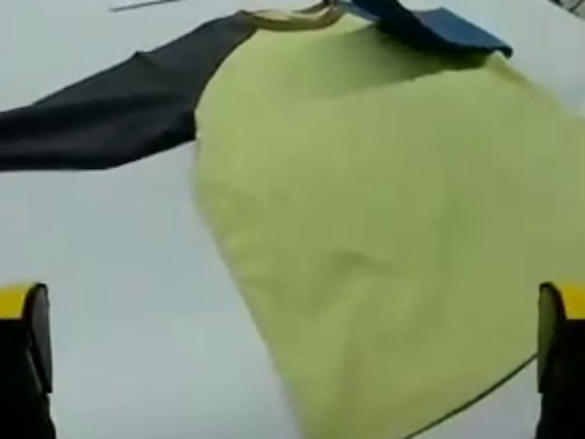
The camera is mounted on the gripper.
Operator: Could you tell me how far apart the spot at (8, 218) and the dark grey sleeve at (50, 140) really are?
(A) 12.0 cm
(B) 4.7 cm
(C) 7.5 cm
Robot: (C)
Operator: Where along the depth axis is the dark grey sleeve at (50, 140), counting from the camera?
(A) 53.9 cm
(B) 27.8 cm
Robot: (B)
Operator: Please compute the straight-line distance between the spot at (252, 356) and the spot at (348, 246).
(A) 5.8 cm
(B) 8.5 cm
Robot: (B)
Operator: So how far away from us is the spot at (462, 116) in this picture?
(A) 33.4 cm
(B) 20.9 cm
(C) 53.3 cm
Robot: (A)
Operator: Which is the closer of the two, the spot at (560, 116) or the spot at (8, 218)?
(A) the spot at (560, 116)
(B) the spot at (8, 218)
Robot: (B)
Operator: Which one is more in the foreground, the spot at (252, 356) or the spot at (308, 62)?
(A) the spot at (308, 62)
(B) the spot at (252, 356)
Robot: (B)
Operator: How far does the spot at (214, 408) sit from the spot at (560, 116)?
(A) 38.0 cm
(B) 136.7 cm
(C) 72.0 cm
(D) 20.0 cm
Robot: (A)
